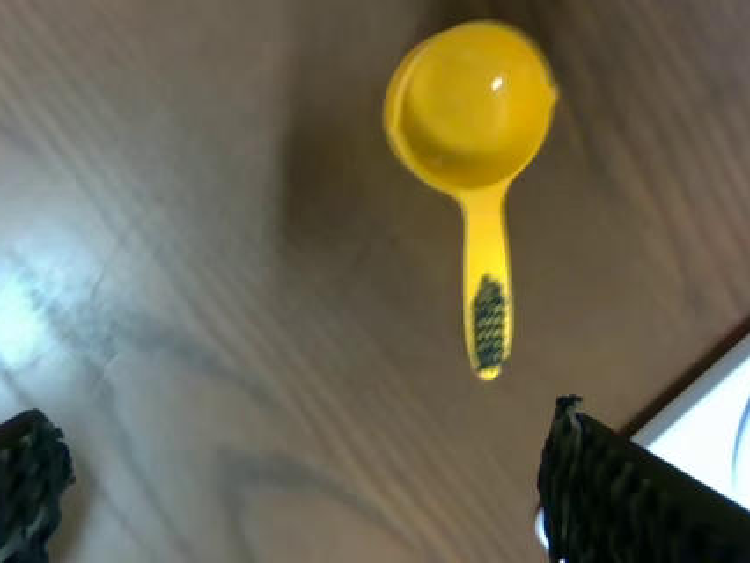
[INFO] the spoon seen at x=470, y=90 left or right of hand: right
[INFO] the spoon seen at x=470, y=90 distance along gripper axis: 0.172 m
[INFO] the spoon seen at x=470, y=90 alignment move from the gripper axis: 0.069 m to the right / 0.026 m up
